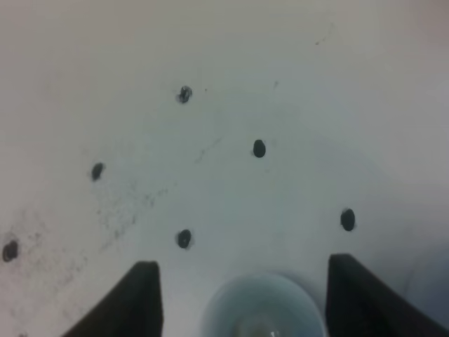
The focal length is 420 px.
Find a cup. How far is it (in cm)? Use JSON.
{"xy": [263, 309], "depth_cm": 22.1}
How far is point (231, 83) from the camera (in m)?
0.288
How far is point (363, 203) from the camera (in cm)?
25.1
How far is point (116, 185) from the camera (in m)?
0.266
